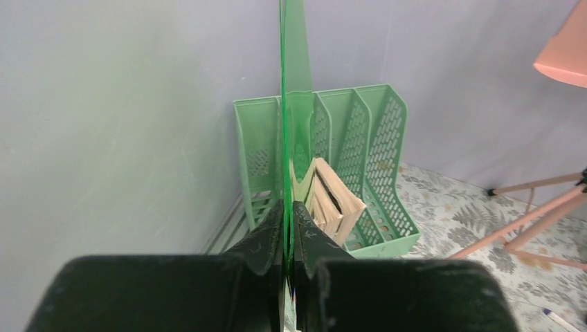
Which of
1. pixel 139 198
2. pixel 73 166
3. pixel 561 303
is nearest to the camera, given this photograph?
pixel 73 166

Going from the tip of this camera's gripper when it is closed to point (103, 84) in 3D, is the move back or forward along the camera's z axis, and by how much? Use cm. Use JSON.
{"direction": "forward", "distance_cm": 16.4}

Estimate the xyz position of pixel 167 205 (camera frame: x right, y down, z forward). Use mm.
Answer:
(-212, 60, 493)

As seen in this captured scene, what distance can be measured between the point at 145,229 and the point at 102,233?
0.270ft

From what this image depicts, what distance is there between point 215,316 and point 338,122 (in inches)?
25.19

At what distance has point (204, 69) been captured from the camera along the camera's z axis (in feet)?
1.529

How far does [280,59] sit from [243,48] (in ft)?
0.629

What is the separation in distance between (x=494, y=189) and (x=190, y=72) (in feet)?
2.636

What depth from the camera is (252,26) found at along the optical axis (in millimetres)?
557

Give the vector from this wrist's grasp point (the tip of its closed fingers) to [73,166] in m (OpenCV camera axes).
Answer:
(-0.232, -0.022, 0.162)

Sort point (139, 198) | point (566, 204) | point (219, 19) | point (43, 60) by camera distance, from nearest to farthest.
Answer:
point (43, 60), point (139, 198), point (219, 19), point (566, 204)

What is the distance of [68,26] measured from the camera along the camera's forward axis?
26.2 cm

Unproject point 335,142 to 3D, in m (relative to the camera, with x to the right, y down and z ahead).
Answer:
(0.095, -0.062, 0.704)

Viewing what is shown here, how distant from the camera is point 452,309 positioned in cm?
3.0

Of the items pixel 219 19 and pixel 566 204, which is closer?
pixel 219 19

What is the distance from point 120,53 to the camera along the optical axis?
31.8 centimetres

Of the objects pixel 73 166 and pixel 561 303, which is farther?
pixel 561 303

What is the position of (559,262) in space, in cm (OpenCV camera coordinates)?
(59.8, 21.1, 66.6)

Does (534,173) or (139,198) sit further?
(534,173)

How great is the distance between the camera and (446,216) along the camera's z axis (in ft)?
2.426

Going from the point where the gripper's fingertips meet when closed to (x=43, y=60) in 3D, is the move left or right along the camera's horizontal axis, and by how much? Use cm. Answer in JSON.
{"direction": "left", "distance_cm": 21.3}

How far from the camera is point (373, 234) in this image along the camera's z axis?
630 mm

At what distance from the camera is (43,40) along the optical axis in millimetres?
247

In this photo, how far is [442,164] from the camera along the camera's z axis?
2.653 feet

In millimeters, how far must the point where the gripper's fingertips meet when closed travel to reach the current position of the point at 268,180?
561

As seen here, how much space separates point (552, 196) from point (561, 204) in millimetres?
328

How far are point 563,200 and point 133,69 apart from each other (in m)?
0.668
